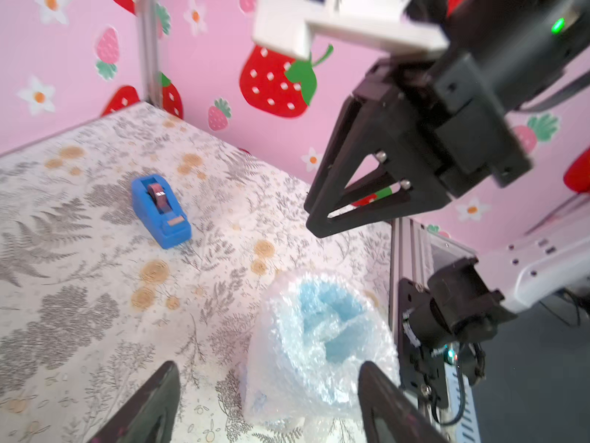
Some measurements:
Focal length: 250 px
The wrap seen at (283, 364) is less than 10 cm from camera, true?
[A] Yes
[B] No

B

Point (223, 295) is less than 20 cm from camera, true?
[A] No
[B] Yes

A

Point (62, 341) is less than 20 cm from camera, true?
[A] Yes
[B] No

B

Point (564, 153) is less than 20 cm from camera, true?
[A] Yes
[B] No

B

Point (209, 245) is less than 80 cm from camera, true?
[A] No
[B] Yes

B

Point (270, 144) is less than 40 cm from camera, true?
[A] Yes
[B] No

B

